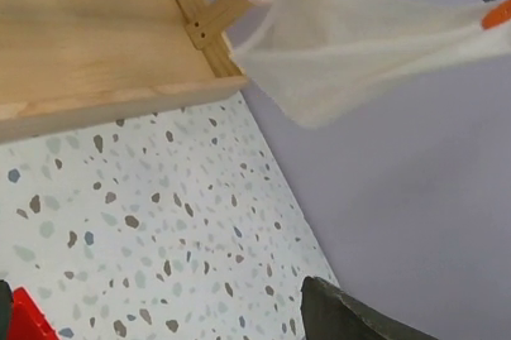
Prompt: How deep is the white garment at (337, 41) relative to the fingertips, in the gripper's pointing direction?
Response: 31.9 cm.

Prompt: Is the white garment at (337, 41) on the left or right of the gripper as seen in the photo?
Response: Right.

